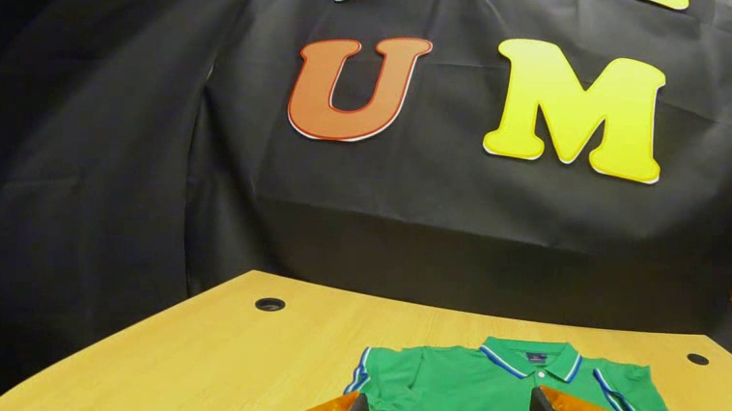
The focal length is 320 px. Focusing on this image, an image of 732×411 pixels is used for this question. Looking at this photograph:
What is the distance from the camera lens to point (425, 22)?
605 mm

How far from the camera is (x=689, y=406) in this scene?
14.4cm

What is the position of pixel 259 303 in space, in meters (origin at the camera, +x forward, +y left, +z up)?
(0.537, 0.212, -0.194)

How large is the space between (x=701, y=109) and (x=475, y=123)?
51.4cm

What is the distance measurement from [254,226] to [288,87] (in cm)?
37.7

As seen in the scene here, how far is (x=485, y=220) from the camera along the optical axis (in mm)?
530

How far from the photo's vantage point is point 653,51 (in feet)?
1.237

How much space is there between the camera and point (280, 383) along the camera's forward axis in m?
0.314

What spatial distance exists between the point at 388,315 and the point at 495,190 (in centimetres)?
32.7

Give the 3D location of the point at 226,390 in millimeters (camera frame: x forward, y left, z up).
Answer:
(285, 191, -230)

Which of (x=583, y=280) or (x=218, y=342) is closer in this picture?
(x=218, y=342)

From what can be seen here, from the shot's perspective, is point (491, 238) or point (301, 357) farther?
point (491, 238)

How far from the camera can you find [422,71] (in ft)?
1.944

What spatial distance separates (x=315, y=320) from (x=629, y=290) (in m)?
0.608

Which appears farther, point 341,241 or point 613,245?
point 341,241

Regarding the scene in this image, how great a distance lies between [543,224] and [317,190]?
453mm

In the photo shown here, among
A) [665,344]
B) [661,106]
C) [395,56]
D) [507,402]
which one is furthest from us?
[395,56]

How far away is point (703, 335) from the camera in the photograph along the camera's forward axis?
0.301 m

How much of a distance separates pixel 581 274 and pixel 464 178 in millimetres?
311

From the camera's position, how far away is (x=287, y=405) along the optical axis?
0.274m

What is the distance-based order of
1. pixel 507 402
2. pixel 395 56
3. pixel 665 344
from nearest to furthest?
pixel 507 402 → pixel 665 344 → pixel 395 56

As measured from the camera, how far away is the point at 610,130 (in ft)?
1.425

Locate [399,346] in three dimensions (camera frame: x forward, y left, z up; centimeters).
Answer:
(42.0, -4.0, -24.0)
